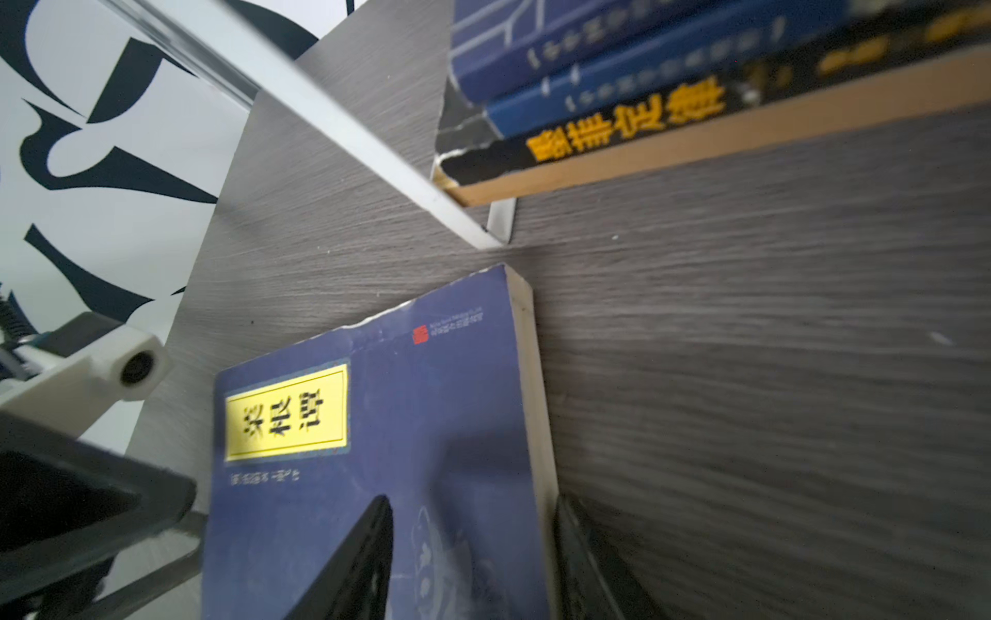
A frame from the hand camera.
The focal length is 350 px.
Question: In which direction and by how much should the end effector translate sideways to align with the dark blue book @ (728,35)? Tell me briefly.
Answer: 38 millimeters to the right.

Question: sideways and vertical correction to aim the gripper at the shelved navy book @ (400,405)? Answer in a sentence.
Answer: Shift 24 millimeters to the left and 7 millimeters up.

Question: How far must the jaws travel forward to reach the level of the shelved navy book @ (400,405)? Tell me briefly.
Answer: Close to 33 millimeters.

